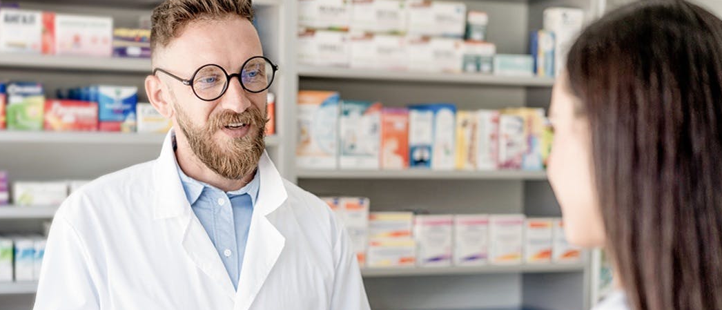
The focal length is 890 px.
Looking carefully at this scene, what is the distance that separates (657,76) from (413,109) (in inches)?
101

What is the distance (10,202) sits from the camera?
302 cm

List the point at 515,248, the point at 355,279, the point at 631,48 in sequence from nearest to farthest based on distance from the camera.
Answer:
the point at 631,48 → the point at 355,279 → the point at 515,248

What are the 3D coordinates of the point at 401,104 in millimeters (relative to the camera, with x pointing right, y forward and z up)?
(169, 3709, 211)

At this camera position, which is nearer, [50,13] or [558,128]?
[558,128]

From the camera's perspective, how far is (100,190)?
1.90 m

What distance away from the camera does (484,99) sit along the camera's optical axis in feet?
12.6

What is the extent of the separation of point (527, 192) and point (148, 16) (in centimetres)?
179

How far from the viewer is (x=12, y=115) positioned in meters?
2.90

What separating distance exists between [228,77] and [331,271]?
491 mm

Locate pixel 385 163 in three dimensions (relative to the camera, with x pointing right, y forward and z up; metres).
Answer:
(0.09, 3.32, -0.03)

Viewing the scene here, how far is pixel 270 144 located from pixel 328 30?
1.53 ft

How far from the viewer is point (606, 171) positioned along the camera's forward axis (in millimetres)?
831

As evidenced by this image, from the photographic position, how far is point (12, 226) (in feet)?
10.6

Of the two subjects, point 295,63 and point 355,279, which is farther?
point 295,63

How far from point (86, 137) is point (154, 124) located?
225 millimetres

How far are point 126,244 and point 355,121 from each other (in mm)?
1511

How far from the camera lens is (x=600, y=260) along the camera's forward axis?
3624 mm

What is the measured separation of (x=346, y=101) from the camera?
328 centimetres

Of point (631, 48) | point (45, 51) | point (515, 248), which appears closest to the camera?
point (631, 48)

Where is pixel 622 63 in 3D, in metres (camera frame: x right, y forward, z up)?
(0.24, 0.83, 0.09)

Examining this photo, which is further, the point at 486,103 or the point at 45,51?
the point at 486,103

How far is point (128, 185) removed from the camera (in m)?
1.93
